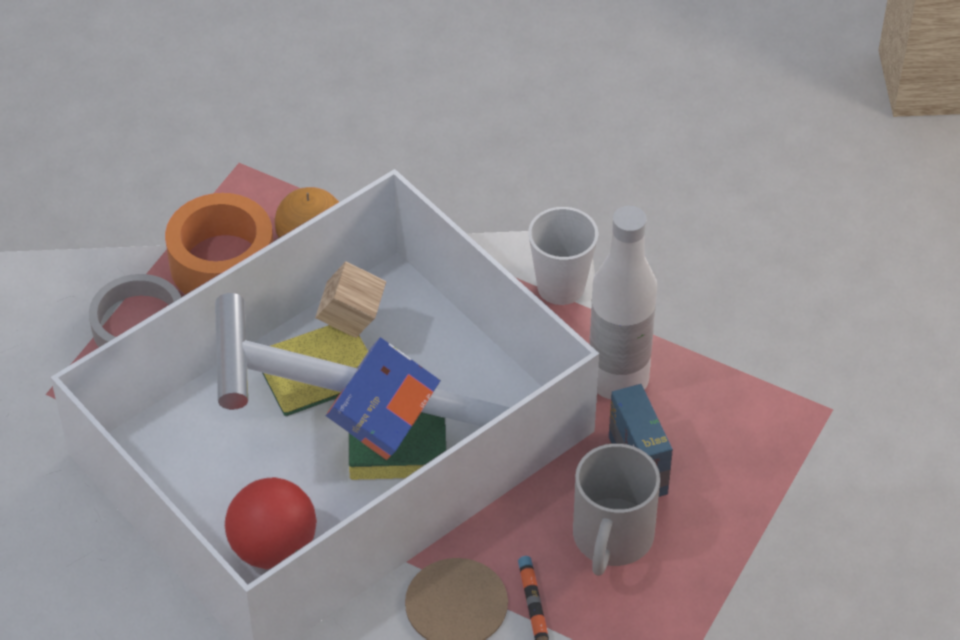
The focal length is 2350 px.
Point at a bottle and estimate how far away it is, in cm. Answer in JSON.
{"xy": [624, 306], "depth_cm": 216.0}
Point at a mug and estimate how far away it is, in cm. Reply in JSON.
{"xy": [615, 505], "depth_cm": 218.6}
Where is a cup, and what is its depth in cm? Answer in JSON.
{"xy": [562, 253], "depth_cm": 235.6}
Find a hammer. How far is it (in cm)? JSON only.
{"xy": [307, 369], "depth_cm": 212.7}
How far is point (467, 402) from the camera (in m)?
2.20
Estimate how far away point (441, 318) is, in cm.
233.0
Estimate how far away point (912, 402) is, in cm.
326.3
